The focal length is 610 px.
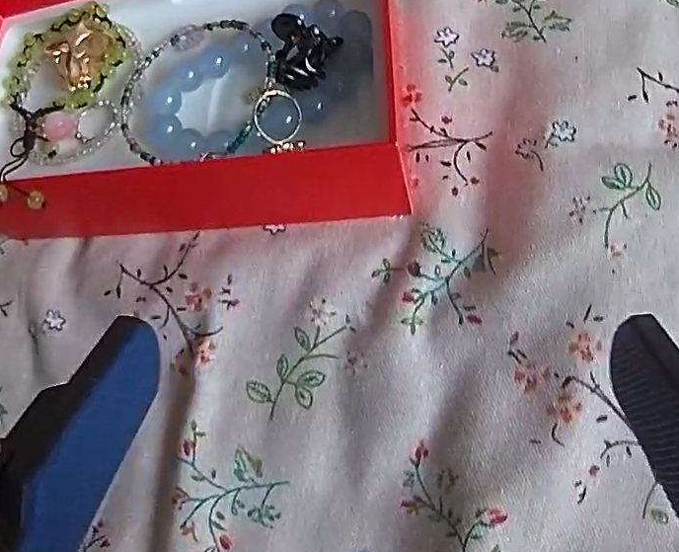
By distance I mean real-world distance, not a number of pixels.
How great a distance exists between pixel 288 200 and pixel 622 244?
0.11 metres

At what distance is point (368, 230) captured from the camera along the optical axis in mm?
211

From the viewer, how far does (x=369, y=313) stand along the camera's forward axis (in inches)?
8.02

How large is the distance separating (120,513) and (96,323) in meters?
0.07

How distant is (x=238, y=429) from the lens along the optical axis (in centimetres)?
20.6

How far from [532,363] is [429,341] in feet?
0.11

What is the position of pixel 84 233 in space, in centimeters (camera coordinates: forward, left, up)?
(23.3, 10.4, 1.4)

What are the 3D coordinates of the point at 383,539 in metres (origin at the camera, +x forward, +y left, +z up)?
(0.187, -0.013, -0.087)

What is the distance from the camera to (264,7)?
0.662ft

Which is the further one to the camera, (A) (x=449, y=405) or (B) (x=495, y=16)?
(B) (x=495, y=16)

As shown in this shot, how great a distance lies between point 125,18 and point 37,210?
83 mm

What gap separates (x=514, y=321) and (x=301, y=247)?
0.08m

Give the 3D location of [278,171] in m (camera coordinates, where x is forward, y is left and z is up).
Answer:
(0.177, 0.018, 0.030)

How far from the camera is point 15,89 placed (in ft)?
0.72

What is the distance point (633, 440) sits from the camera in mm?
175

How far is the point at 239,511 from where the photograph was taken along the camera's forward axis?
7.84 inches

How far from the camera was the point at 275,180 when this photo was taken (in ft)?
0.60

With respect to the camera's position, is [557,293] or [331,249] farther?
[331,249]

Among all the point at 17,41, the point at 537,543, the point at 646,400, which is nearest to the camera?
the point at 646,400

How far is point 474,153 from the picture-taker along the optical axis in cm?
21.5

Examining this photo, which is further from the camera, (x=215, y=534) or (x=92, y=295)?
(x=92, y=295)

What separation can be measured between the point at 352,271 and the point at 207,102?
0.07m

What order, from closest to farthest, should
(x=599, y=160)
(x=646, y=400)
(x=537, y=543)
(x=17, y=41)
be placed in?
(x=646, y=400)
(x=537, y=543)
(x=599, y=160)
(x=17, y=41)
